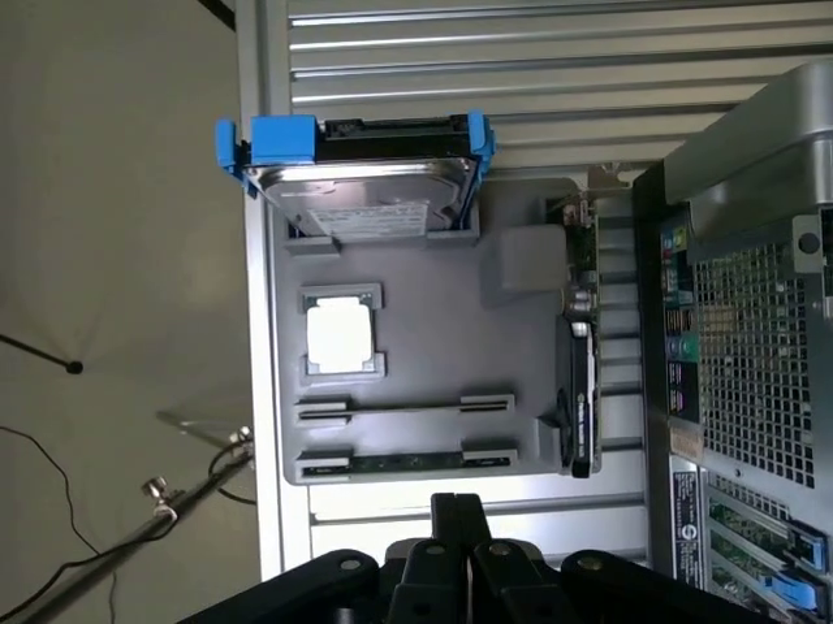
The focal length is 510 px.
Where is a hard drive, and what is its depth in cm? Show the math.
Position in the image: (354, 181)
Endpoints: (240, 180), (482, 175)
Apparent size = √((482 − 240)² + (180 − 175)²) = 242 px
Physical size ≈ 10.9 cm
Distance = focal length × physical size ÷ apparent size = 510 × 10.9 ÷ 242 = 23.0 cm
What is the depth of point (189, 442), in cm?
120.9
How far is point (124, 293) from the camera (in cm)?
123.2
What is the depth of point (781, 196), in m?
0.229
